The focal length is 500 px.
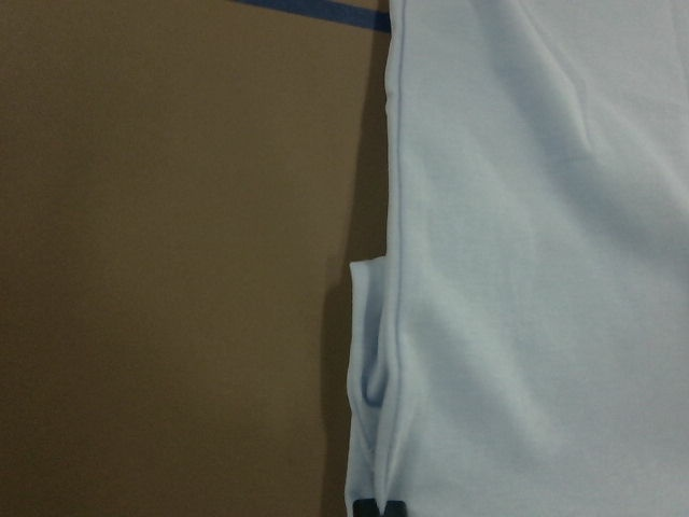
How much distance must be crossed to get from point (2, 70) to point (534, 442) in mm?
233

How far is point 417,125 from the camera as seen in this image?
0.659 feet

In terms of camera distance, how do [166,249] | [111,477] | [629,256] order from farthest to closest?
[629,256] > [166,249] > [111,477]

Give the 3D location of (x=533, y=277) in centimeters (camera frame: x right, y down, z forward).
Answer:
(7.2, 0.6, 19.3)

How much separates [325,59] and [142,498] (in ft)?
0.56

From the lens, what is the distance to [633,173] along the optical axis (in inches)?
8.30

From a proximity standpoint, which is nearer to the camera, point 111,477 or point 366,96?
point 111,477

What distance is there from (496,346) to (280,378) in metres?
0.08

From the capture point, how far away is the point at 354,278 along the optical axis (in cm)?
17.8

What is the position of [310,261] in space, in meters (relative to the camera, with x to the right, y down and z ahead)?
(-0.012, 0.000, 0.181)

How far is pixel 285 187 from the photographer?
0.614 ft

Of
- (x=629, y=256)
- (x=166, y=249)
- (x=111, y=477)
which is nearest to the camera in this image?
(x=111, y=477)

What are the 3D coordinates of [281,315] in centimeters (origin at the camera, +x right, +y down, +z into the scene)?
(-2.2, 1.9, 17.4)

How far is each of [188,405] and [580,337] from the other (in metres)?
0.14

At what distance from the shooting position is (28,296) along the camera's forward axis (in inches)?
6.42

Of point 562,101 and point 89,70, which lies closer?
point 89,70

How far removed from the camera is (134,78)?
18.9 centimetres

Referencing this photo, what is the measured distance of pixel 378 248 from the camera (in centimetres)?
18.7

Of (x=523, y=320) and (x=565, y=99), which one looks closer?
(x=523, y=320)

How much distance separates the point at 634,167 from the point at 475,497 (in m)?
0.15

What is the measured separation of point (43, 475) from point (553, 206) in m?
0.20

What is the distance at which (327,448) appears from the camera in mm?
165

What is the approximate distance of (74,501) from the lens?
5.90 inches
